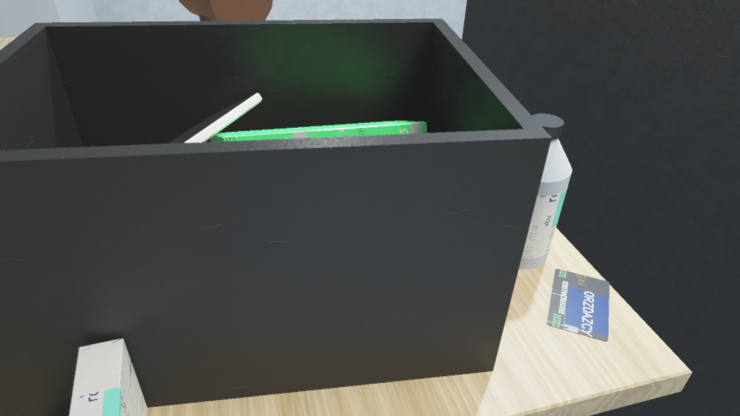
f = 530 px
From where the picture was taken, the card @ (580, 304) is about 514mm away.
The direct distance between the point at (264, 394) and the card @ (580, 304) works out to 307mm.
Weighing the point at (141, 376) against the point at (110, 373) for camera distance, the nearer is the point at (110, 373).
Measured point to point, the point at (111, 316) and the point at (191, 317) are 51mm apart.
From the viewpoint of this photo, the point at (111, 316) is 351mm away.
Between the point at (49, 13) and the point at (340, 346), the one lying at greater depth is the point at (49, 13).
